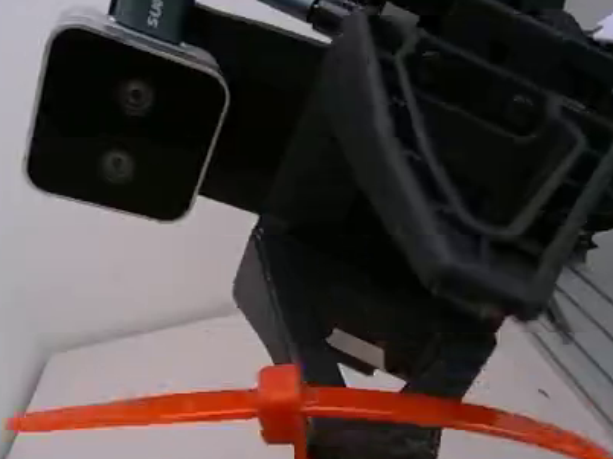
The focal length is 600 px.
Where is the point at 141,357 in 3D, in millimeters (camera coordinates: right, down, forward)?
(-248, 192, 877)

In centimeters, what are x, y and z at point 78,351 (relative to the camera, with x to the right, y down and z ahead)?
(-36.1, 19.3, 92.6)

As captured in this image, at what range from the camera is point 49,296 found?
893 millimetres

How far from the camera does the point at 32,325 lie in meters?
0.908

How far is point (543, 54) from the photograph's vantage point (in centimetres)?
15.0

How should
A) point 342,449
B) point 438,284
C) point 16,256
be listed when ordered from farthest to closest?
point 16,256 → point 342,449 → point 438,284

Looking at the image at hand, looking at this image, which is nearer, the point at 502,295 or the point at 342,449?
the point at 502,295

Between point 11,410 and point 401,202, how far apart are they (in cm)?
85.8

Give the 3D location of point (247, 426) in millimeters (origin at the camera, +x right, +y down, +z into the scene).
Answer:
(-70, 234, 690)

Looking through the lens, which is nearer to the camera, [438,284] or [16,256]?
[438,284]

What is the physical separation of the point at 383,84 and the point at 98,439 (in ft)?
2.385

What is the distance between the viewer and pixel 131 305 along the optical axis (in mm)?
919

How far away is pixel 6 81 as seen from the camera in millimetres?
773

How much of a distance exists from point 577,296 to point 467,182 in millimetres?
714

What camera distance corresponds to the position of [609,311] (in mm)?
716

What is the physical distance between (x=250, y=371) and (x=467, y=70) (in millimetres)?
706

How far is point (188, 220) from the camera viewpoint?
0.875 meters

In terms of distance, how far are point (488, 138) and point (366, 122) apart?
3.5 centimetres

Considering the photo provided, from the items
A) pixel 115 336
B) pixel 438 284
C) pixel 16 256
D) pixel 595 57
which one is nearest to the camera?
pixel 438 284

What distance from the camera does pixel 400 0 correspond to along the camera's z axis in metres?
0.152

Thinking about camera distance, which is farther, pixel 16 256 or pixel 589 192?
pixel 16 256

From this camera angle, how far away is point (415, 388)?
4.51 inches

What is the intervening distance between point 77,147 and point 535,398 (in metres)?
0.625
